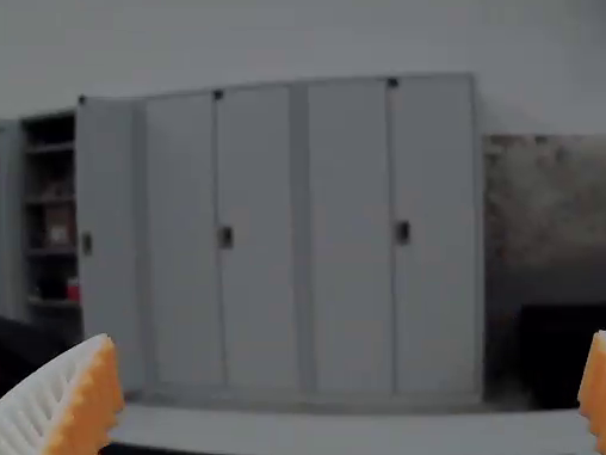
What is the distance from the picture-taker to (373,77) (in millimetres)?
3557

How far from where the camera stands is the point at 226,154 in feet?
12.34

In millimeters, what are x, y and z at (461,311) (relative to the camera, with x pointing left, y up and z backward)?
(-865, -457, -3533)

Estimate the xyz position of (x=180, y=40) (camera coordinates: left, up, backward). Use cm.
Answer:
(72.1, 109.1, -363.6)

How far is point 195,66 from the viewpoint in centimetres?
366.4

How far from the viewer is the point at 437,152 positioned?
3500mm

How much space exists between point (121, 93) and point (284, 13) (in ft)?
3.60

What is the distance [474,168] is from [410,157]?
350 millimetres

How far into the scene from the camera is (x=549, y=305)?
383.5cm

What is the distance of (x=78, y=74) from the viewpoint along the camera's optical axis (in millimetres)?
3780

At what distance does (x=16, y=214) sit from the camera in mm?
4132

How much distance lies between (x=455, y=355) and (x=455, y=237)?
661 mm

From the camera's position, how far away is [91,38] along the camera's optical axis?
3.71 meters

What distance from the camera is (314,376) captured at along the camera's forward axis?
3.73m

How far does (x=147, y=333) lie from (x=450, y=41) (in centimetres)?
249.7

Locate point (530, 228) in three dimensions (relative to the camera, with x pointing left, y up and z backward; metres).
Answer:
(-1.378, -0.001, -3.834)

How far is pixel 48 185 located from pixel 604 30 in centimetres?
376.1

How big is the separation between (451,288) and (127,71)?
89.51 inches
